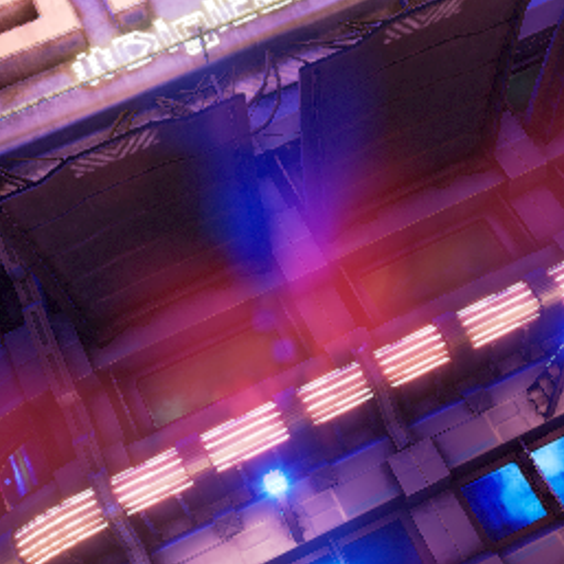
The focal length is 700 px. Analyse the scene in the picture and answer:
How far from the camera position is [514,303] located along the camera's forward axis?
41.1ft

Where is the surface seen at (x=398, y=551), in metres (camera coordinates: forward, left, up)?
(12.08, -2.10, -4.89)

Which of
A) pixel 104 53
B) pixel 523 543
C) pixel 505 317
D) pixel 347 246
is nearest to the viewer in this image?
pixel 523 543

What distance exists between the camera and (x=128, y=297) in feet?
44.1

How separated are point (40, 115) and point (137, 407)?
6.34m

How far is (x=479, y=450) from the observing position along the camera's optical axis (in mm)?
12160

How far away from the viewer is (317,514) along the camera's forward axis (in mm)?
11815

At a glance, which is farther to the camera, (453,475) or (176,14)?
(176,14)

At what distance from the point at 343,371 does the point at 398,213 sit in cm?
400

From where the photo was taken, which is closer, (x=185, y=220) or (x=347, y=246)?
(x=185, y=220)

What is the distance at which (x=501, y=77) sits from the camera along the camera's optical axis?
13.1m

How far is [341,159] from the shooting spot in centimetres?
1317

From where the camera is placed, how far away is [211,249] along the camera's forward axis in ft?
44.3

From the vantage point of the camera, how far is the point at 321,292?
1431 centimetres

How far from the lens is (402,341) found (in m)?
12.4

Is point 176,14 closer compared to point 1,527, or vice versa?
point 1,527

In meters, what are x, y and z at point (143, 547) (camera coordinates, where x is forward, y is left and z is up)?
(11.46, 2.36, -4.56)

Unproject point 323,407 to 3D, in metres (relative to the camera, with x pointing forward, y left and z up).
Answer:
(11.92, -0.72, -2.21)

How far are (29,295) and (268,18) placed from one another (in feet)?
25.1

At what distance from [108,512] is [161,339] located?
3.62 m

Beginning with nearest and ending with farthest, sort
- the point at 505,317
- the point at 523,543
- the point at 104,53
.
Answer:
the point at 523,543
the point at 505,317
the point at 104,53

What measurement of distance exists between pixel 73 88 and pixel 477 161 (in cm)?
822

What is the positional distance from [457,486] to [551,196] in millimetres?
6500
